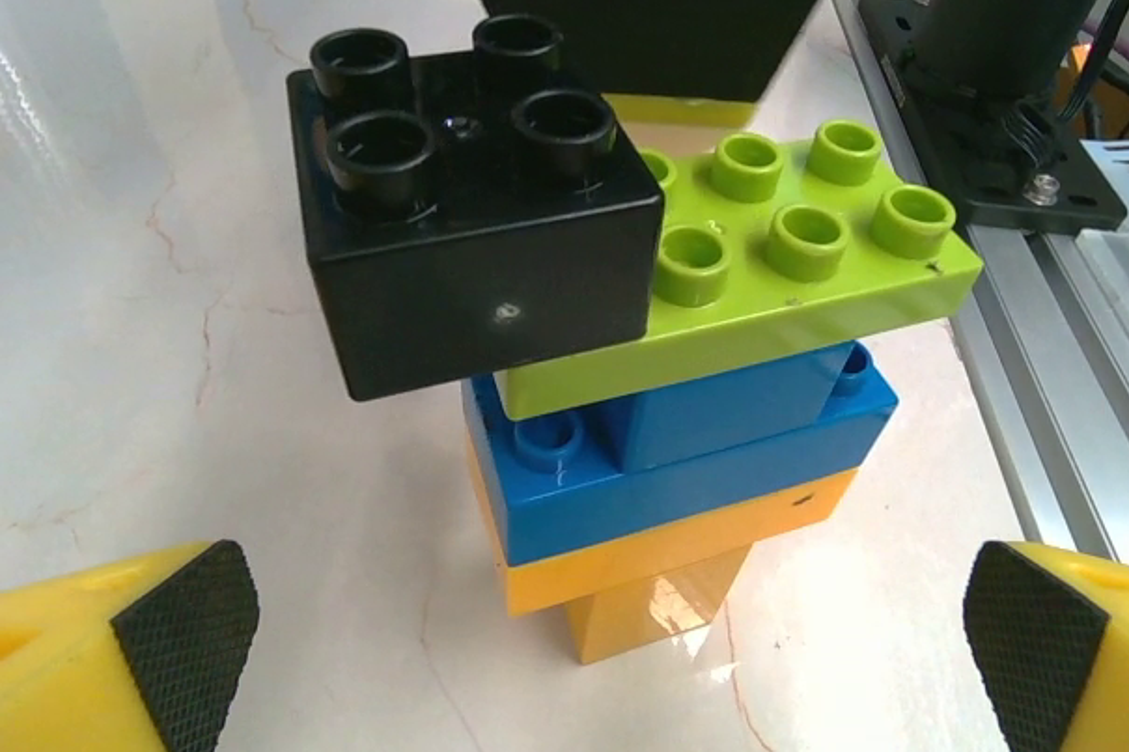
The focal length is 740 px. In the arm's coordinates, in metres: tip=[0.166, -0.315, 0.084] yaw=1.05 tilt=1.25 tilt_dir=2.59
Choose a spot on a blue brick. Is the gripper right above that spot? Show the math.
Blue brick: at (670, 452)
Going straight down, the gripper lands at: (584, 750)
Offset right in the image ≈ 0.009 m
Offset up in the image ≈ 0.015 m
Image right, in the arm's axes = (cos(yaw), sin(yaw)) = (cos(1.05), sin(1.05)) = (0.498, 0.867)
Image up, in the arm's axes = (-sin(yaw), cos(yaw)) = (-0.867, 0.498)
Move = offset right · image right + offset up · image up = 0.009 · (0.498, 0.867) + 0.015 · (-0.867, 0.498) = (-0.009, 0.015) m
Target = tip + move = (0.166, -0.315) + (-0.009, 0.015) = (0.157, -0.300) m
Length of the move = √((-0.009)² + 0.015²) = 0.017 m
Lined up (within 0.02 m)? 0.017 < 0.02, so yes
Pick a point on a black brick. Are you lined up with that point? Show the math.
Black brick: at (467, 217)
Going straight down, the gripper lands at: (584, 750)
Offset right in the image ≈ -0.016 m
Offset up in the image ≈ 0.008 m
Image right, in the arm's axes = (cos(yaw), sin(yaw)) = (cos(1.05), sin(1.05)) = (0.498, 0.867)
Image up, in the arm's axes = (-sin(yaw), cos(yaw)) = (-0.867, 0.498)
Move = offset right · image right + offset up · image up = -0.016 · (0.498, 0.867) + 0.008 · (-0.867, 0.498) = (-0.015, -0.010) m
Target = tip + move = (0.166, -0.315) + (-0.015, -0.010) = (0.151, -0.325) m
Length of the move = √((-0.015)² + (-0.010)²) = 0.018 m
Lined up (within 0.02 m)? 0.018 < 0.02, so yes
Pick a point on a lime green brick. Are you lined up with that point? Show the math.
Lime green brick: at (801, 265)
Going straight down, the gripper lands at: (584, 750)
Offset right in the image ≈ 0.021 m
Offset up in the image ≈ 0.022 m
Image right, in the arm's axes = (cos(yaw), sin(yaw)) = (cos(1.05), sin(1.05)) = (0.498, 0.867)
Image up, in the arm's axes = (-sin(yaw), cos(yaw)) = (-0.867, 0.498)
Move = offset right · image right + offset up · image up = 0.021 · (0.498, 0.867) + 0.022 · (-0.867, 0.498) = (-0.009, 0.029) m
Target = tip + move = (0.166, -0.315) + (-0.009, 0.029) = (0.157, -0.286) m
Length of the move = √((-0.009)² + 0.029²) = 0.030 m
Lined up (within 0.02 m)? 0.030 ≥ 0.02, so no
